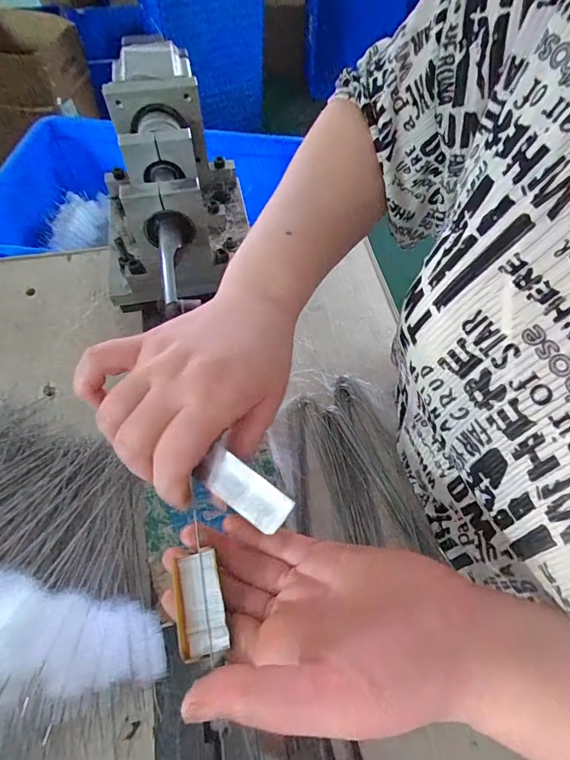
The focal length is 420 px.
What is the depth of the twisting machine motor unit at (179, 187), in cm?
42.6
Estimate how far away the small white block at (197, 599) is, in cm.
21.1
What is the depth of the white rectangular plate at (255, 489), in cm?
22.3
